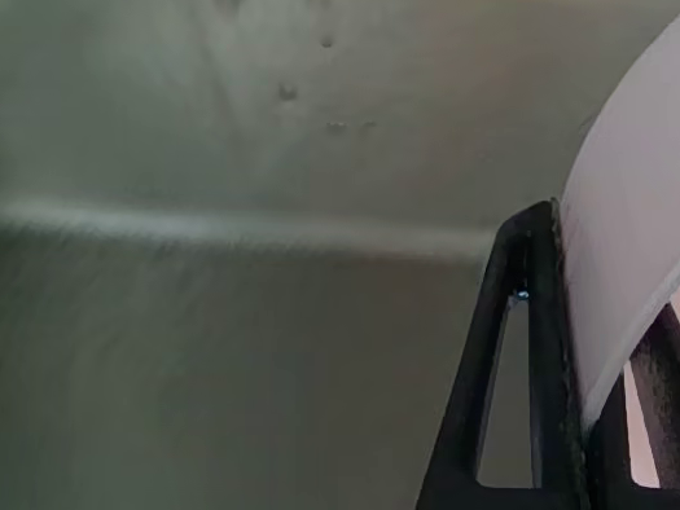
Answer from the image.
### I want to know how far the surface at (176, 146) is from the camera.
339 millimetres.

### What's the depth of the surface at (92, 447) in this frame?
Its depth is about 277 millimetres.

### Could you check if the surface at (159, 36) is closer to the camera than 130 millimetres?
no

